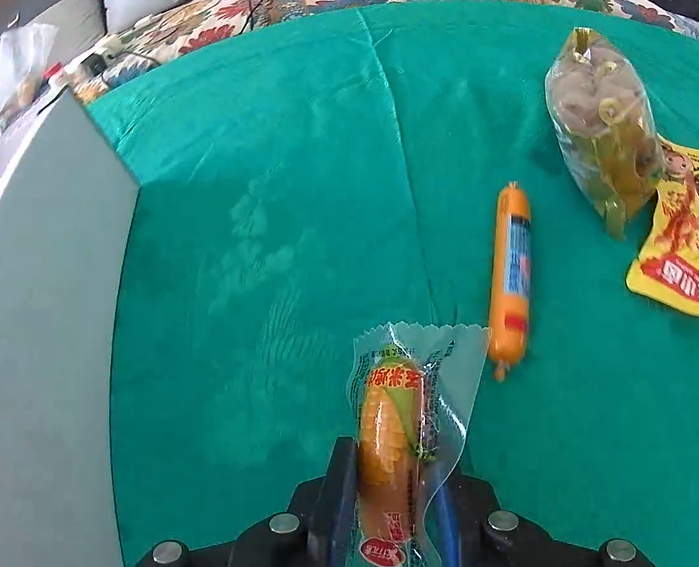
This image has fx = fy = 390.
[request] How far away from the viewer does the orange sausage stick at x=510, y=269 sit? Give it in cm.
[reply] 15.4
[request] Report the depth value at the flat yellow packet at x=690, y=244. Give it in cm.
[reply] 14.8
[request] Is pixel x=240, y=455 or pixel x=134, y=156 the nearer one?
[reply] pixel x=240, y=455
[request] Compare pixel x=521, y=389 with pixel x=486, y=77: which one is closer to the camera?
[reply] pixel x=521, y=389
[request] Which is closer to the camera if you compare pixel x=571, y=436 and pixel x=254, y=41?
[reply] pixel x=571, y=436
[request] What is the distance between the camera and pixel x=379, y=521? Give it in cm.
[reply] 9.4
